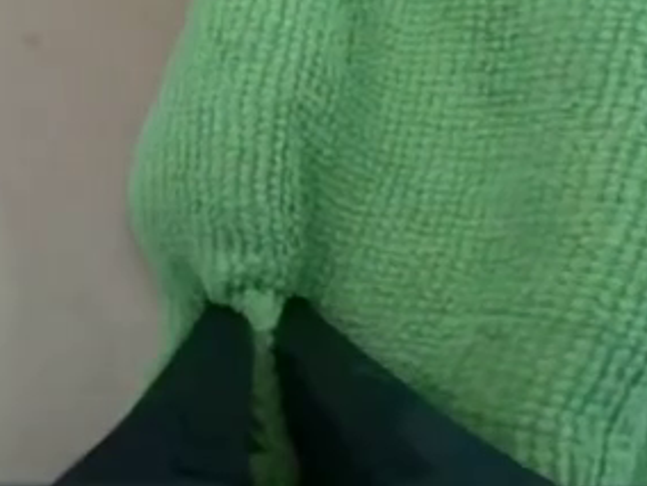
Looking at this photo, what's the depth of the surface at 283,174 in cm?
9.4
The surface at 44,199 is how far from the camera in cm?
9.7
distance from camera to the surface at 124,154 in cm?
10.1
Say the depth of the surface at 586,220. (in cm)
9.1
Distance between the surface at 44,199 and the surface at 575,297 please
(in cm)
6.7
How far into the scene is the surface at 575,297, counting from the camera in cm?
9.0
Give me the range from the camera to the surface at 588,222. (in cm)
9.1
